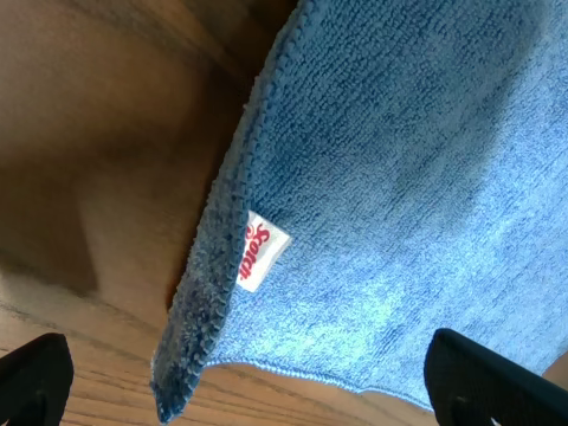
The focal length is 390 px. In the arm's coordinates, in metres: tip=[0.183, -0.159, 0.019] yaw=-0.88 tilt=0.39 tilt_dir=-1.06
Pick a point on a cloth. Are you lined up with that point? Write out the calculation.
Cloth: at (420, 155)
Going straight down, the gripper lands at: (202, 277)
Offset right in the picture ≈ 0.075 m
Offset up in the picture ≈ 0.031 m
Picture right, in the arm's axes = (cos(yaw), sin(yaw)) = (cos(-0.88), sin(-0.88)) = (0.637, -0.771)
Picture up, in the arm's axes = (-sin(yaw), cos(yaw)) = (0.771, 0.637)
Move = offset right * picture right + offset up * picture up = 0.075 * (0.637, -0.771) + 0.031 * (0.771, 0.637) = (0.072, -0.038) m
New position = tip + move = (0.183, -0.159) + (0.072, -0.038) = (0.255, -0.197) m
Distance to move = sqrt(0.072^2 + (-0.038)^2) = 0.081 m
Lined up (within 0.02 m)? 0.081 >= 0.02, so no
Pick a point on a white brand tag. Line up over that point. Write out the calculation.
White brand tag: at (268, 240)
Going straight down, the gripper lands at: (202, 277)
Offset right in the picture ≈ 0.018 m
Offset up in the picture ≈ 0.014 m
Picture right, in the arm's axes = (cos(yaw), sin(yaw)) = (cos(-0.88), sin(-0.88)) = (0.637, -0.771)
Picture up, in the arm's axes = (-sin(yaw), cos(yaw)) = (0.771, 0.637)
Move = offset right * picture right + offset up * picture up = 0.018 * (0.637, -0.771) + 0.014 * (0.771, 0.637) = (0.022, -0.005) m
New position = tip + move = (0.183, -0.159) + (0.022, -0.005) = (0.205, -0.164) m
Distance to move = sqrt(0.022^2 + (-0.005)^2) = 0.023 m
Already lined up (within 0.02 m)? 0.023 >= 0.02, so no
